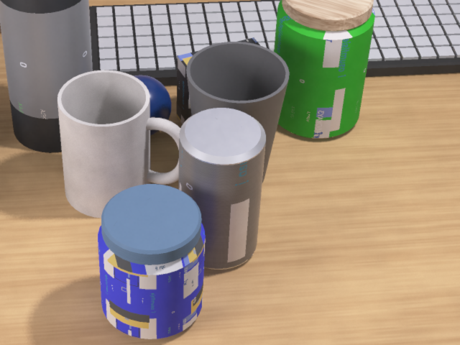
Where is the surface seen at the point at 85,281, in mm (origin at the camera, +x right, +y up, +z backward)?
(-115, -87, -839)

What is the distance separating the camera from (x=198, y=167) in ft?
2.567

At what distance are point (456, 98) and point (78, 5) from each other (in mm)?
395

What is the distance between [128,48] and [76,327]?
34.6cm

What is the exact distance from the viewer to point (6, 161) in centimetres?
94.2

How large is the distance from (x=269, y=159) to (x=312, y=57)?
10.5 cm

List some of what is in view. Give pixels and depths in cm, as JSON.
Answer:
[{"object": "can", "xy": [224, 181], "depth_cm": 78.5}]

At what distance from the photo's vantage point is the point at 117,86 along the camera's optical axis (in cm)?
88.8

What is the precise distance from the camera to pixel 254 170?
2.599 ft

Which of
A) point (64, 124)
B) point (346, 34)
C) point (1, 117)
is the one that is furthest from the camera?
point (1, 117)

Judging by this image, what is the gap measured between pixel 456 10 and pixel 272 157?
308 mm

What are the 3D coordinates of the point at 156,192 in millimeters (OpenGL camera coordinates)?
(-55, -15, -778)

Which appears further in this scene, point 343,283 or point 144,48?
point 144,48

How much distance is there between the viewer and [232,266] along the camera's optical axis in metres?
0.850

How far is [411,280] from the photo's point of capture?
2.806ft

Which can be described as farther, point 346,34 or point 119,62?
point 119,62

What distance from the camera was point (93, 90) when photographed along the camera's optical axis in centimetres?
89.0

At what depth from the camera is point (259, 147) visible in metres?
0.787
